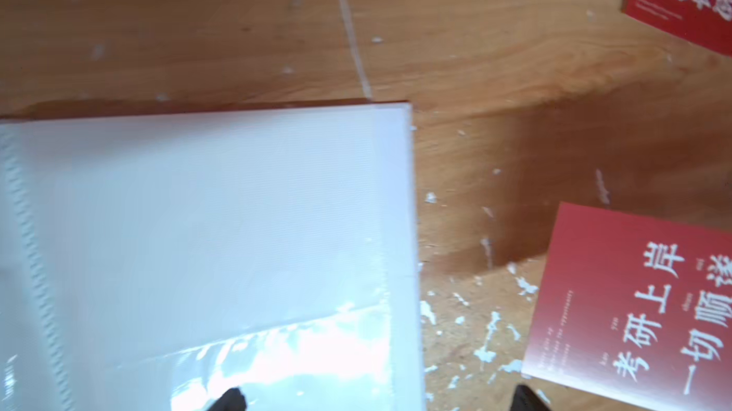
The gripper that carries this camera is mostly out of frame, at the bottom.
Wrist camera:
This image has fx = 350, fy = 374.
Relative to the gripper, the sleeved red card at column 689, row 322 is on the right.
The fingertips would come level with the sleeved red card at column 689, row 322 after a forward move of 7.4 cm.
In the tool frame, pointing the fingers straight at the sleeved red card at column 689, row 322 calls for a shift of 16.2 cm to the right and 4.1 cm down.
